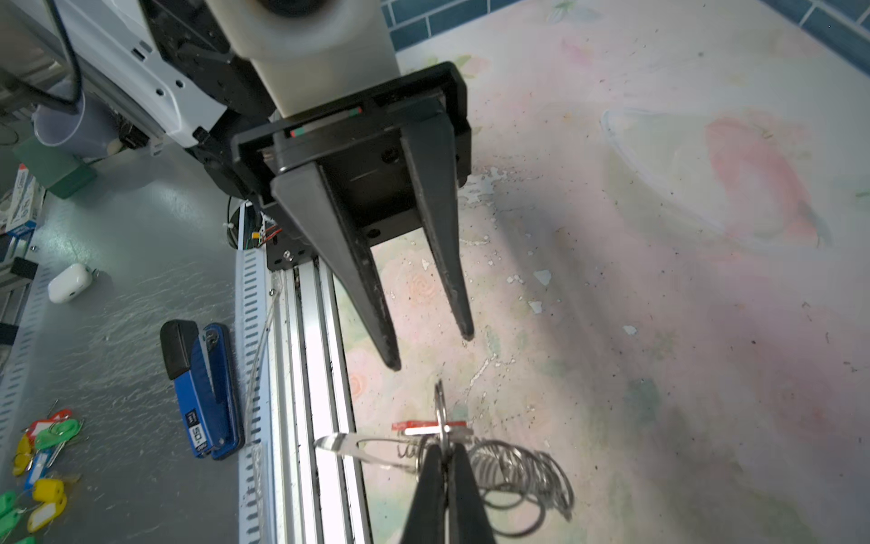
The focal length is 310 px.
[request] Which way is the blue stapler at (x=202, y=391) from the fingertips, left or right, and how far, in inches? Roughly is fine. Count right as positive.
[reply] -10
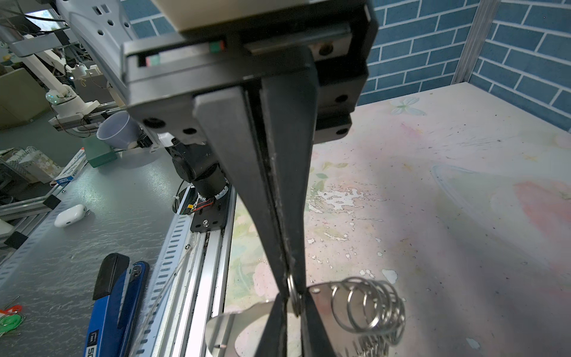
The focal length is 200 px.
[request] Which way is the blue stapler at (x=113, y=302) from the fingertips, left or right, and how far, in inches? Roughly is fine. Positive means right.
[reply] -10
